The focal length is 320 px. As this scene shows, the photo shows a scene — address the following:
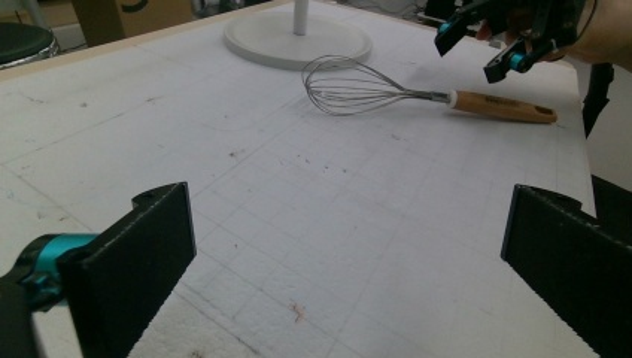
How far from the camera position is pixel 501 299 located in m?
0.183

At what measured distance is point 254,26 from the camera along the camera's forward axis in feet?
1.533

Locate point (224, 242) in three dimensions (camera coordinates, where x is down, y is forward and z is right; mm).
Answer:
(37, 191, -54)

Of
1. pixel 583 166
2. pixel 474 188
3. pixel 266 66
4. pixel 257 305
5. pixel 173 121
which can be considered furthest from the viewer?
pixel 266 66

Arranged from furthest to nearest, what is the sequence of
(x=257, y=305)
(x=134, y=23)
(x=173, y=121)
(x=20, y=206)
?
(x=134, y=23) → (x=173, y=121) → (x=20, y=206) → (x=257, y=305)

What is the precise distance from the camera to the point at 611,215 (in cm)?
35.1

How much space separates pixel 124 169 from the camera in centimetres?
22.9

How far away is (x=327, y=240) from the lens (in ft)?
0.659

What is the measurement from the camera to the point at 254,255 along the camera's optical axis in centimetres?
18.6

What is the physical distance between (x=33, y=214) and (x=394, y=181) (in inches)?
9.40

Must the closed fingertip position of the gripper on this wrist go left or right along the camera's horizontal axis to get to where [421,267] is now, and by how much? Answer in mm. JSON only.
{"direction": "right", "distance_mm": 53}

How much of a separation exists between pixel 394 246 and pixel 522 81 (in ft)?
1.350

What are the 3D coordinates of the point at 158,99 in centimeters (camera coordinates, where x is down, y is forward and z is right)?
(-7.7, 30.9, -15.1)

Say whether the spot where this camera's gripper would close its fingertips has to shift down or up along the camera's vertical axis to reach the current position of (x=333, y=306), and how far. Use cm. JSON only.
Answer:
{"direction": "down", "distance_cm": 5.9}

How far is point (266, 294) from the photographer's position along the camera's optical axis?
0.169 m

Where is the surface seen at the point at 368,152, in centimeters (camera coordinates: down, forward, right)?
(-2.3, 28.2, 4.6)

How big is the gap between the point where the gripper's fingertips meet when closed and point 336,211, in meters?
0.110

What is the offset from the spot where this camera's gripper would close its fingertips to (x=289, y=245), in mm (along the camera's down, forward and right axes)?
(32, 81, -25)

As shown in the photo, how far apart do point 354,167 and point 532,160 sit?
0.179m

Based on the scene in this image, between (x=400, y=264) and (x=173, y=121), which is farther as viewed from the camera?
(x=173, y=121)

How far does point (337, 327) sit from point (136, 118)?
0.241 m

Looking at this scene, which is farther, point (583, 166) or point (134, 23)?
point (134, 23)

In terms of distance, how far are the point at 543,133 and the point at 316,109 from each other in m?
0.247

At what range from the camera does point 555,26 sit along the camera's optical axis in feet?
0.987

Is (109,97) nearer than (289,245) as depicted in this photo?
No

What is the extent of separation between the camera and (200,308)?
6.24 inches

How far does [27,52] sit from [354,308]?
112.2cm
